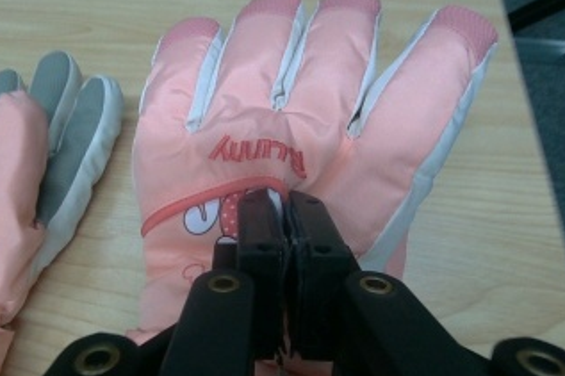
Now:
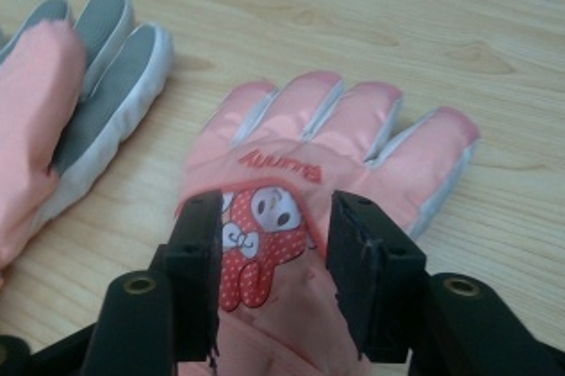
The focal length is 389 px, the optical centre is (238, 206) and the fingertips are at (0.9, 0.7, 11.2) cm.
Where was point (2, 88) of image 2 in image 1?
out of view
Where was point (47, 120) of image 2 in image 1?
[25, 179]
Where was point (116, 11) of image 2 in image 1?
[63, 71]
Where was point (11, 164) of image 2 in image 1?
[2, 225]
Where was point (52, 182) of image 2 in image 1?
[40, 233]
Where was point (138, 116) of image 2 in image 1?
[103, 159]
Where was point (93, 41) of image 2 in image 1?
[49, 102]
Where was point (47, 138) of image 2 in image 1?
[28, 194]
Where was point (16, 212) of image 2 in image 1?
[15, 267]
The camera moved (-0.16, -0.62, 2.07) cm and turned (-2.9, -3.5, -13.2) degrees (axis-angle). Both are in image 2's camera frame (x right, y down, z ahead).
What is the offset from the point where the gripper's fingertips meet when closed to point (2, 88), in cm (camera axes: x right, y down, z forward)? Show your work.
In image 1: out of view, so can't triangulate
Estimated depth: about 15.0 cm
Right of the camera = (x - centre x) * depth / focal length = (2 - 238) * 15.0 / 389 = -9.1 cm
Down from the camera = (y - centre y) * depth / focal length = (88 - 206) * 15.0 / 389 = -4.6 cm
From the fingertips = (right, down, depth) - fingertips = (-9.1, -4.6, 15.0) - (0.9, 0.7, 11.2) = (-10.0, -5.3, 3.8) cm
Between the fingers? no
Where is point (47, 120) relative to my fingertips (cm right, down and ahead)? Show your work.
In image 1: (25, 179)
Lens distortion: small
With the camera's turn undone = (25, 179) rotated by (2.9, 3.5, 13.2) degrees = (67, 116)
Disparity in x = 67 - 47 = 20 px
Pixels from centre = 67 - 238 = -171 px
Depth = (focal length * move right - pixels from centre * move ahead) / disparity = (389 * (-0.16) - (-171) * 2.07) / 20 = (-62.24 - (-353.97)) / 20 = 291.73 / 20 = 14.6 cm
Right of the camera = (x - centre x) * depth / focal length = (47 - 238) * 14.6 / 389 = -7.2 cm
Down from the camera = (y - centre y) * depth / focal length = (120 - 206) * 14.6 / 389 = -3.2 cm
From the fingertips = (right, down, depth) - fingertips = (-7.2, -3.2, 14.6) - (0.9, 0.7, 11.2) = (-8.1, -3.9, 3.4) cm
Between the fingers? no
